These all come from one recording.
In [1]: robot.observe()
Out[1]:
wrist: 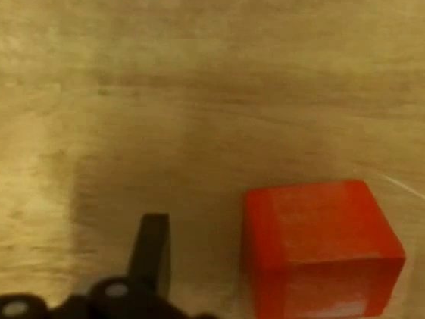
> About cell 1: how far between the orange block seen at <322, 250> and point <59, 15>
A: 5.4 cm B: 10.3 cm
B
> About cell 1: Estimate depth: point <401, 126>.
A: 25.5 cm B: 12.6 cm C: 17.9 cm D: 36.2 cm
C
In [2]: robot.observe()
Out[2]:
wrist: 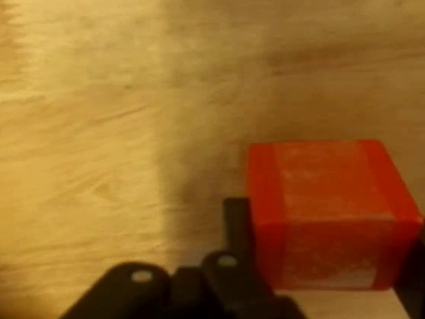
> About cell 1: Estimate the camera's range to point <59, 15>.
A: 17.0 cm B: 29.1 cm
A
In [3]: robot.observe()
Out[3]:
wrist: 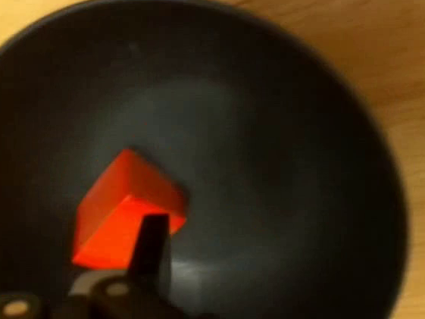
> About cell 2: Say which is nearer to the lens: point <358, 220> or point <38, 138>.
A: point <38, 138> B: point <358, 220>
B
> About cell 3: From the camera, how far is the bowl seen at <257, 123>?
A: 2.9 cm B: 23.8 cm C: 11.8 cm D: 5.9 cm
B
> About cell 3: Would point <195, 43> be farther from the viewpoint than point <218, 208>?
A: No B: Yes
A
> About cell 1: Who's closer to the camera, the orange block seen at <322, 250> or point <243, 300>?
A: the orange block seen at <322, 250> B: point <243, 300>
A
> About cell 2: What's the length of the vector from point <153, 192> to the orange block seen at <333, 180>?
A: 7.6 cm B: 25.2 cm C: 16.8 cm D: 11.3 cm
A
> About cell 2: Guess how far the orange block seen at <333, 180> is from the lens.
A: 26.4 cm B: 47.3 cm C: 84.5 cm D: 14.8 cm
D
